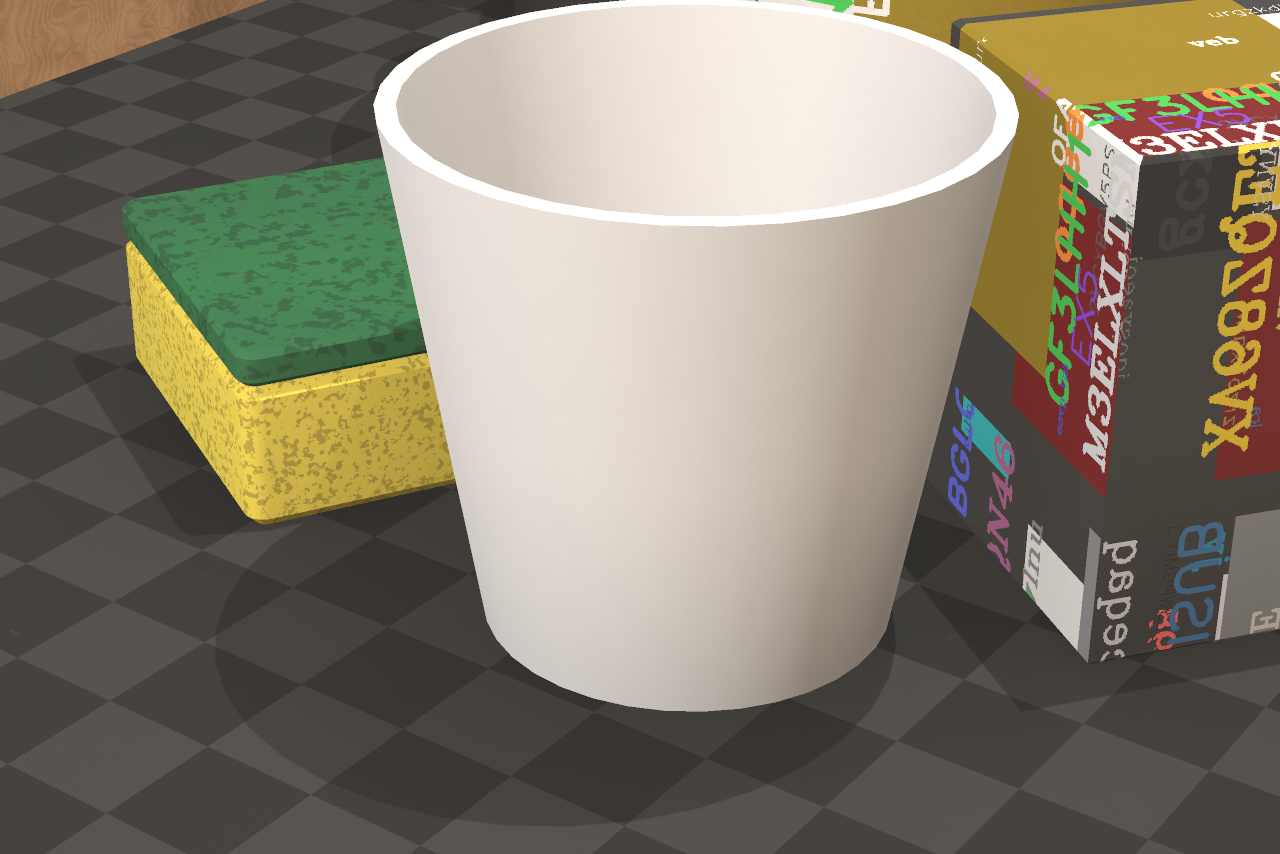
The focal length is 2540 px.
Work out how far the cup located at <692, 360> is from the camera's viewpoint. It's roughly 320 mm from the lens.
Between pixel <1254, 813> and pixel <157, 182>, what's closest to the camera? pixel <1254, 813>
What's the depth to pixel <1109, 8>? Looks like 384 mm.
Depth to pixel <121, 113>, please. 563 mm from the camera.
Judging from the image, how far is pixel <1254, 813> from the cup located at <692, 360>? Around 97 mm.
